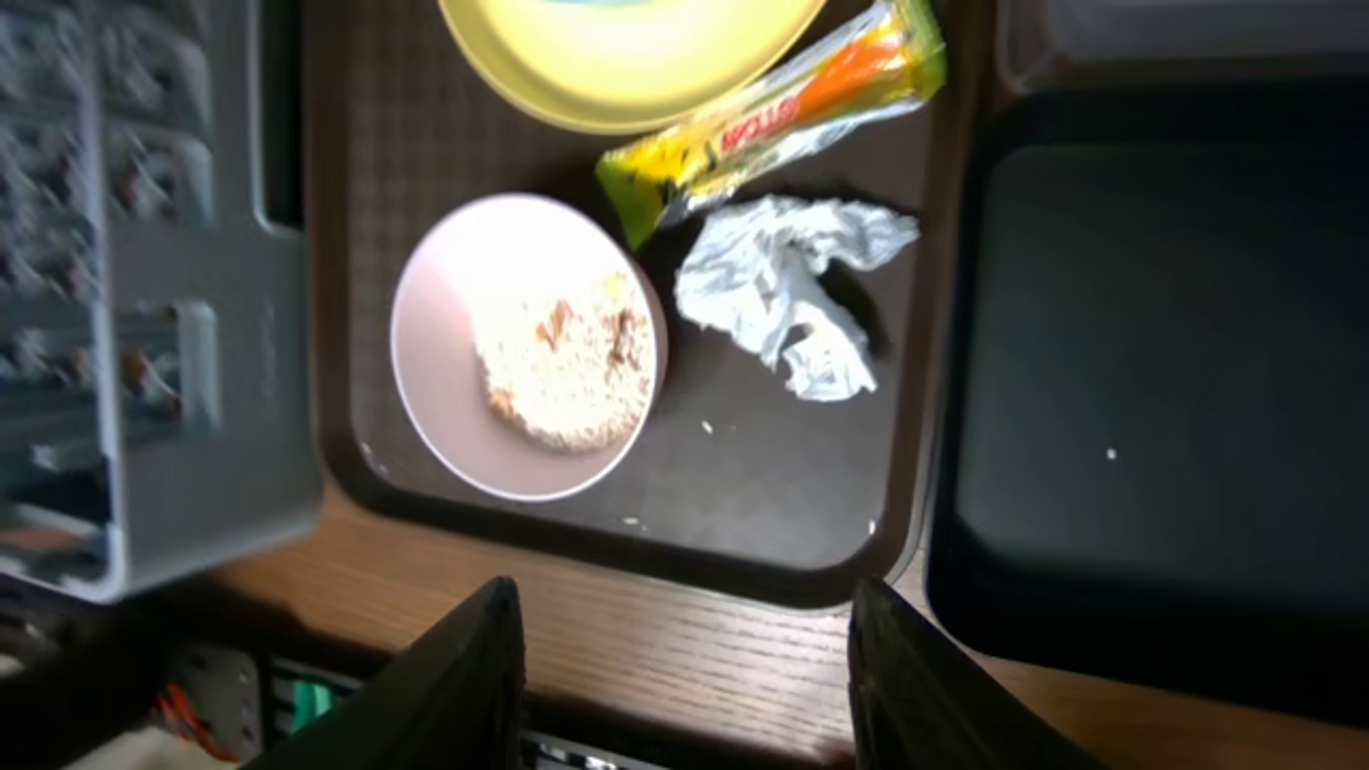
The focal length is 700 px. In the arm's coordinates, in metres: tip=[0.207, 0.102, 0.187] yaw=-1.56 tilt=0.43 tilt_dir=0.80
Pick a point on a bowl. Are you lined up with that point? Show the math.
Bowl: at (516, 244)
Spot straight below the gripper: (833, 410)
Error right in the picture ≈ -0.128 m
Error up in the picture ≈ 0.065 m
Picture right, in the arm's axes = (cos(yaw), sin(yaw)) = (cos(-1.56), sin(-1.56)) = (0.011, -1.000)
Picture up, in the arm's axes = (-sin(yaw), cos(yaw)) = (1.000, 0.011)
Move = error right × picture right + error up × picture up = -0.128 × (0.011, -1.000) + 0.065 × (1.000, 0.011) = (0.064, 0.129) m
New position = tip + move = (0.207, 0.102) + (0.064, 0.129) = (0.271, 0.231) m
Length of the move = √(0.064² + 0.129²) = 0.144 m
Lined up (within 0.02 m)? 0.144 ≥ 0.02, so no
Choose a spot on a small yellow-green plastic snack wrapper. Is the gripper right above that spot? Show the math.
Small yellow-green plastic snack wrapper: at (867, 75)
Spot straight below the gripper: (833, 410)
Error right in the picture ≈ 0.010 m
Error up in the picture ≈ 0.123 m
Picture right, in the arm's axes = (cos(yaw), sin(yaw)) = (cos(-1.56), sin(-1.56)) = (0.011, -1.000)
Picture up, in the arm's axes = (-sin(yaw), cos(yaw)) = (1.000, 0.011)
Move = error right × picture right + error up × picture up = 0.010 × (0.011, -1.000) + 0.123 × (1.000, 0.011) = (0.123, -0.009) m
New position = tip + move = (0.207, 0.102) + (0.123, -0.009) = (0.330, 0.093) m
Length of the move = √(0.123² + (-0.009)²) = 0.123 m
Lined up (within 0.02 m)? 0.123 ≥ 0.02, so no
